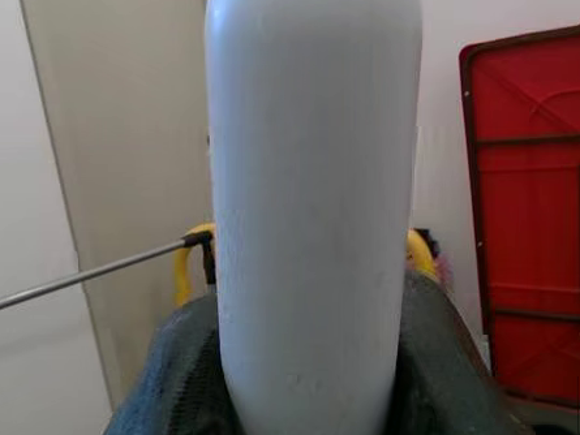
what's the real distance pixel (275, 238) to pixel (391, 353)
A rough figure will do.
About 2 centimetres.
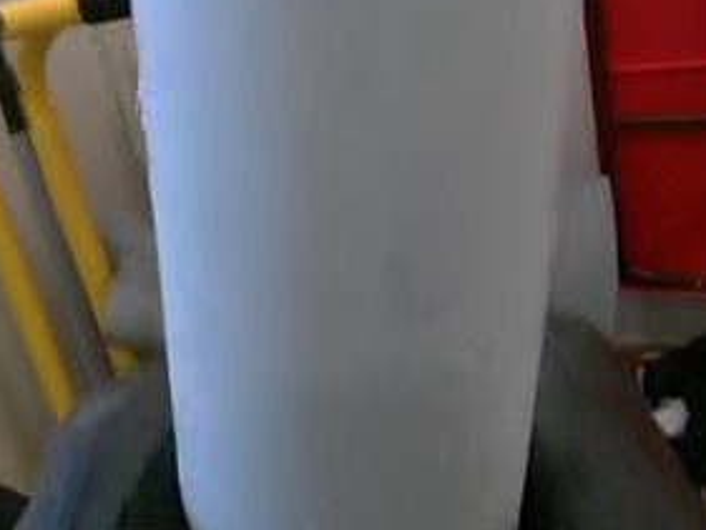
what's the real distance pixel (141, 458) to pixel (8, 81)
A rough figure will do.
About 90 centimetres.
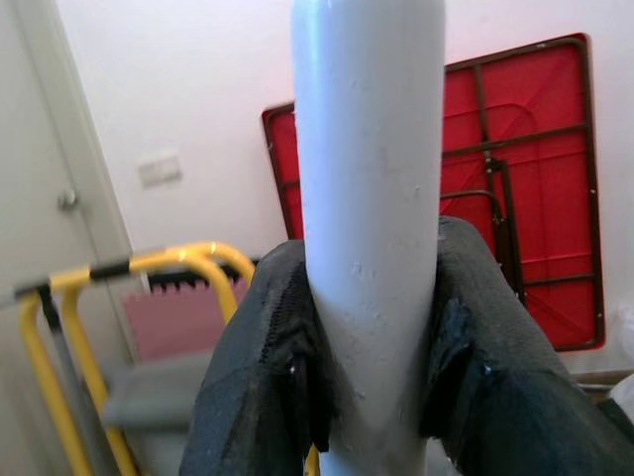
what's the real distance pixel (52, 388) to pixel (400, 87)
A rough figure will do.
About 125 centimetres.
